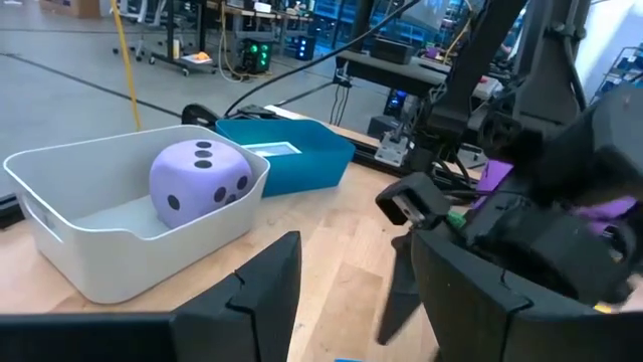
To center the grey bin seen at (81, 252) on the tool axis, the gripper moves 7 inches left and 3 inches down.
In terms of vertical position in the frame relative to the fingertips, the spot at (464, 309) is further down.
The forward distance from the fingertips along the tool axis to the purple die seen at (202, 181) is 8 inches.
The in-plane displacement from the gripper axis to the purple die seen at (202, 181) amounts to 5 inches left and 2 inches down.
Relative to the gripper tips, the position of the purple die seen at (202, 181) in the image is higher.
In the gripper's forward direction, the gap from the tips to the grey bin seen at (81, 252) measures 4 inches.
